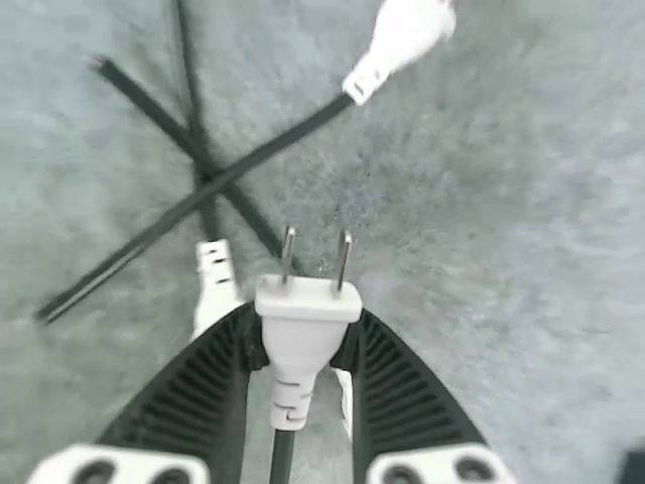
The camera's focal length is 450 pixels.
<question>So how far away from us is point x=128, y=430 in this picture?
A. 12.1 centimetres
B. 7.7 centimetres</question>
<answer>B</answer>
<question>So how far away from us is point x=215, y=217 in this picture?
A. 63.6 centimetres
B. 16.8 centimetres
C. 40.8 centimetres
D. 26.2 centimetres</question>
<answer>B</answer>
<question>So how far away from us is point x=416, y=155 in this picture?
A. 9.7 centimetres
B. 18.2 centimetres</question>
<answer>B</answer>
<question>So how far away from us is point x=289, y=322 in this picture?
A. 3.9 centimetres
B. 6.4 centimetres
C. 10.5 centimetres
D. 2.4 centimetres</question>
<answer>C</answer>
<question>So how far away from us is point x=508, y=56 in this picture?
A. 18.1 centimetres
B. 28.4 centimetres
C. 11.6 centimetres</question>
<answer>A</answer>
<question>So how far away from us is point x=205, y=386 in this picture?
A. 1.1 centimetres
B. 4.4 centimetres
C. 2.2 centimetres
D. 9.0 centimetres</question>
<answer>D</answer>
